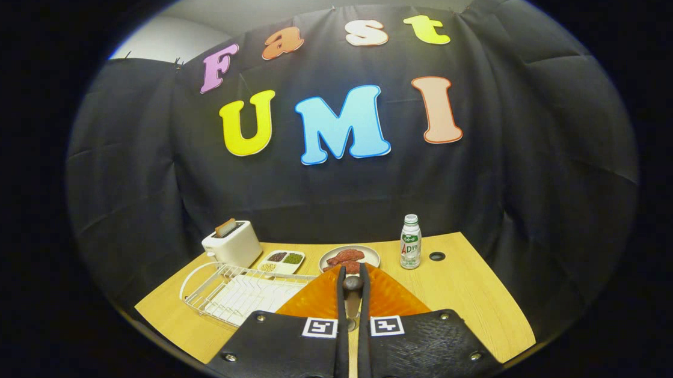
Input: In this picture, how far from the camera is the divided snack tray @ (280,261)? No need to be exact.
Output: About 666 millimetres.
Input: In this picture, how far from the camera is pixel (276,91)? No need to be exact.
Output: About 728 millimetres.
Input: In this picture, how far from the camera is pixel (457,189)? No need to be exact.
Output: About 660 millimetres.
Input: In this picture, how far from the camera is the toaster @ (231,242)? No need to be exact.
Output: About 600 millimetres.
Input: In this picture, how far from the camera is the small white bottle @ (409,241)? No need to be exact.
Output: About 492 millimetres.
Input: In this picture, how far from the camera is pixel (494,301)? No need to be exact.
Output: About 268 millimetres.
